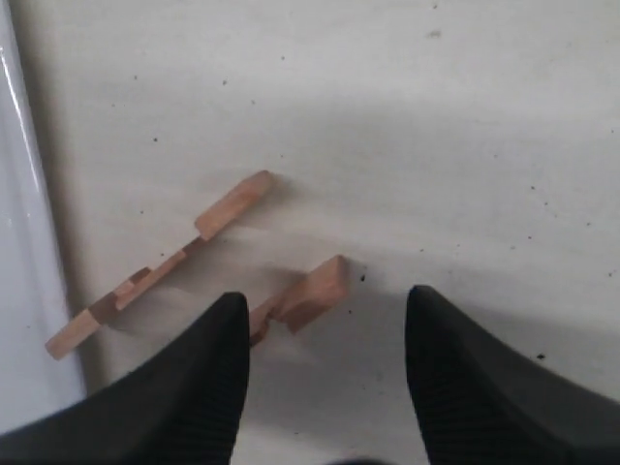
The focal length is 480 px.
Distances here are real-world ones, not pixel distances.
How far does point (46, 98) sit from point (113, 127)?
2.2 centimetres

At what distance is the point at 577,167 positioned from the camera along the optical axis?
0.136m

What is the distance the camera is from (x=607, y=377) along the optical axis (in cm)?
14.5

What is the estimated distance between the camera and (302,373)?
0.507 ft

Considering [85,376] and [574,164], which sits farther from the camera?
[85,376]

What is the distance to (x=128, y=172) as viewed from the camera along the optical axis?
15.0 centimetres

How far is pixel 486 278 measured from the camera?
0.471 ft

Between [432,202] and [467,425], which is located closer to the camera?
[467,425]

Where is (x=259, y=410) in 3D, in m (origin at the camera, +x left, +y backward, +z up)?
(0.016, -0.158, -0.065)

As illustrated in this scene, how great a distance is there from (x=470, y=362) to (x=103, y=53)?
132 mm

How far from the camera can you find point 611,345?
0.143 m

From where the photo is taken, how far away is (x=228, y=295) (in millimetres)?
114

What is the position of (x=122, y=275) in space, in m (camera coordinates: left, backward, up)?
(0.060, -0.156, -0.020)

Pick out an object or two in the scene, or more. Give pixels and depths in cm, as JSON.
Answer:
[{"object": "tray", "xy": [19, 241], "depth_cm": 15.6}]

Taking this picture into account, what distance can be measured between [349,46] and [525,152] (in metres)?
0.059

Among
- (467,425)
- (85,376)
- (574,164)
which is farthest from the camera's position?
(85,376)

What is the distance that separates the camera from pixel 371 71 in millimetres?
138

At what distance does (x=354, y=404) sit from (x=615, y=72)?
0.124 metres
